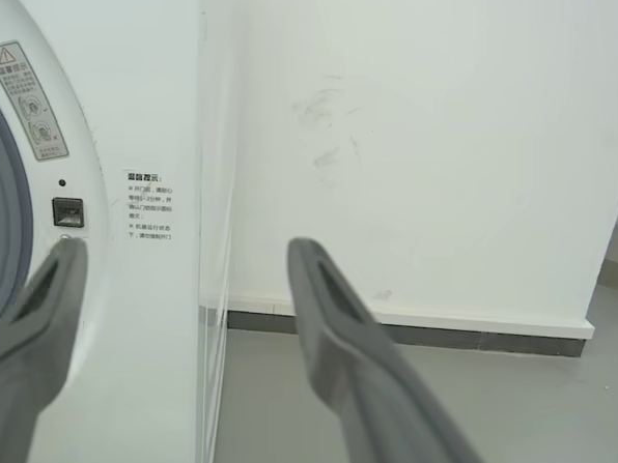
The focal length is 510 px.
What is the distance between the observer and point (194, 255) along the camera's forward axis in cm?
34.3

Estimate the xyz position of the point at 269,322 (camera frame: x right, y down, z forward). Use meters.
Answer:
(-0.084, 0.189, 1.073)

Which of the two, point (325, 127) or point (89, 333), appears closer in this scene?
point (89, 333)

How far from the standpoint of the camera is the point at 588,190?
100.0 centimetres

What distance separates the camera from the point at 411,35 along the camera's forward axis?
2.910 ft

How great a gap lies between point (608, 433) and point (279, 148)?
708mm

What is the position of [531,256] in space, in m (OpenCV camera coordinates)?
(0.387, 0.044, 1.035)

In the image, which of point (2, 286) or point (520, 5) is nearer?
point (2, 286)

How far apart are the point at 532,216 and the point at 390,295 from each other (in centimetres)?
27.8

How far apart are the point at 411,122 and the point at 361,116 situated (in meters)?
0.08

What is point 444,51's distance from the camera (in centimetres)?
89.9

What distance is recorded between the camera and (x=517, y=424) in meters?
0.94

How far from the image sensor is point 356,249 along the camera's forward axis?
1016 millimetres

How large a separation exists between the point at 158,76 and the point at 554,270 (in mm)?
930

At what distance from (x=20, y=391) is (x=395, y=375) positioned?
57mm

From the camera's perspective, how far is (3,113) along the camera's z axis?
1.024 feet

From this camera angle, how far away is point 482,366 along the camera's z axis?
1073mm

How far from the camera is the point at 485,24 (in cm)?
88.9

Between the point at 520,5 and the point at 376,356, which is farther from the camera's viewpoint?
the point at 520,5

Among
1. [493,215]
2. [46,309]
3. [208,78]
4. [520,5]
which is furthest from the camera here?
[493,215]

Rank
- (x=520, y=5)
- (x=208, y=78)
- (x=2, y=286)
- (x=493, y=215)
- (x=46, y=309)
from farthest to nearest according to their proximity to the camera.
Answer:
(x=493, y=215), (x=520, y=5), (x=2, y=286), (x=208, y=78), (x=46, y=309)

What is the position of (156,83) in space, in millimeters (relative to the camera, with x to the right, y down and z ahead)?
(-91, -90, 295)

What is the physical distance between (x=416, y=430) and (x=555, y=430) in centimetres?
98.4
